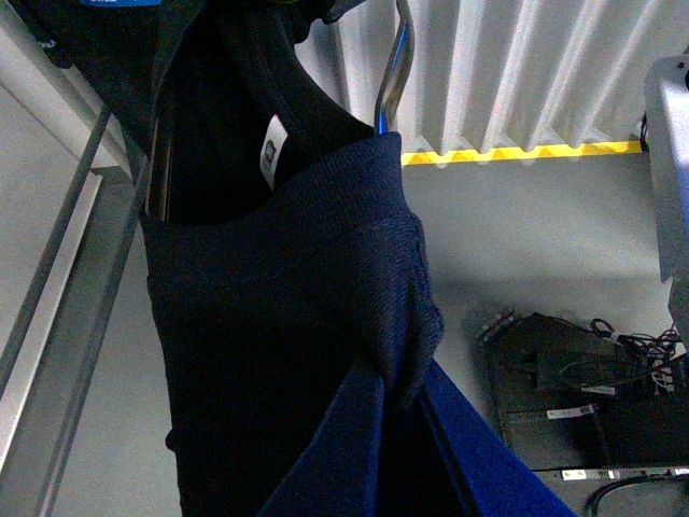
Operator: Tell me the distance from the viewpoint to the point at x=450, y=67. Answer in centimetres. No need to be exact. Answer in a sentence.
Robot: The point at x=450, y=67 sits 118 centimetres from the camera.
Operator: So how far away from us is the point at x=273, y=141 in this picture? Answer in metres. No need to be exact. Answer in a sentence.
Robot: The distance between the lens and the point at x=273, y=141 is 0.15 metres.
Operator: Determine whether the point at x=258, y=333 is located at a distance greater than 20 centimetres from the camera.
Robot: nope
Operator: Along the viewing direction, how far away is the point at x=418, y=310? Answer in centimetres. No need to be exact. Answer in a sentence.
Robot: The camera is separated from the point at x=418, y=310 by 8 centimetres.
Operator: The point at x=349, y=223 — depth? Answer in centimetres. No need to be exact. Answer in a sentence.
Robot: The point at x=349, y=223 appears at a camera distance of 9 centimetres.
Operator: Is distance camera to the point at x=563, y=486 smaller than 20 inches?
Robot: nope
